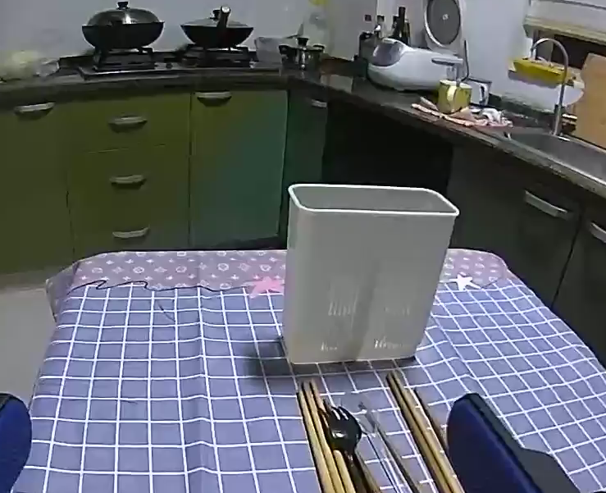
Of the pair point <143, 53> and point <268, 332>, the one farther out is point <143, 53>.
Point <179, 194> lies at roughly 1.9 m from the camera.
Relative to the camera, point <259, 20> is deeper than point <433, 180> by 1.0 m.
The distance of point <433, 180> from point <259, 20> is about 1.4 m.
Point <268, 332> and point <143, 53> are 1.7 m apart.
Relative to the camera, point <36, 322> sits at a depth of 1.6 m.
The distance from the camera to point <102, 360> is 0.4 m.
